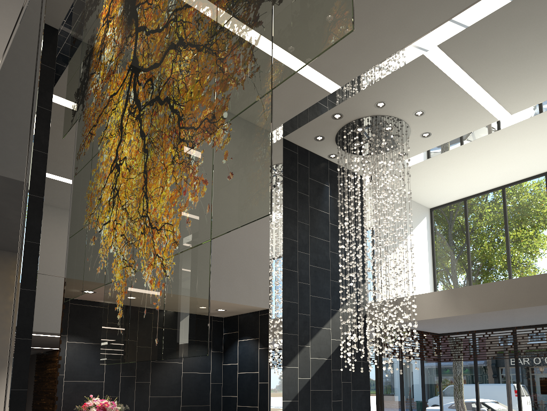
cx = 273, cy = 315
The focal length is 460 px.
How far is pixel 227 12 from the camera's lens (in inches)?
93.0

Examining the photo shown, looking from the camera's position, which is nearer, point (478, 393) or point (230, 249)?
point (230, 249)

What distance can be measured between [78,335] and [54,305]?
149 cm

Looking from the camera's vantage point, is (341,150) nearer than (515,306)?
No

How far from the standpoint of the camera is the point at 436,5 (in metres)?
5.39

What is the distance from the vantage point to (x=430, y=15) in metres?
5.53

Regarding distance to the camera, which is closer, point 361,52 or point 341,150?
point 361,52

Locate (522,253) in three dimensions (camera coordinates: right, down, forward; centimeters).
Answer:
(525, -131, 970)

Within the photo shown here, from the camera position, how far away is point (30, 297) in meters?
5.22

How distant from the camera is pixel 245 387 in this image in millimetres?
7828

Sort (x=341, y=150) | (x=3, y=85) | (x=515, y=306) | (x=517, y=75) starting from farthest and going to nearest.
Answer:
(x=341, y=150), (x=515, y=306), (x=517, y=75), (x=3, y=85)

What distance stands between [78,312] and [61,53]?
134 inches

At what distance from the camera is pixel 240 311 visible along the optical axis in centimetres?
783

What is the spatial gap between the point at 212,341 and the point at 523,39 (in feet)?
20.8

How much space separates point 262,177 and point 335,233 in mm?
7116

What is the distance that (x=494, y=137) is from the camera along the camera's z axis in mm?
8217

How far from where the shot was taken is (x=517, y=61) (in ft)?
20.7

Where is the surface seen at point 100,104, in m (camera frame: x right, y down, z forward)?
(-1.41, -1.72, 3.75)

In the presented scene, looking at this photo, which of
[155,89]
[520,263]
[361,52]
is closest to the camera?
[155,89]

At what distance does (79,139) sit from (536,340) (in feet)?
29.5

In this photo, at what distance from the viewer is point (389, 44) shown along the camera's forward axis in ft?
19.7

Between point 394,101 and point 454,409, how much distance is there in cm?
674

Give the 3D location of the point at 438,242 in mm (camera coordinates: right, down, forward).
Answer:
(4010, -1790, 11209)
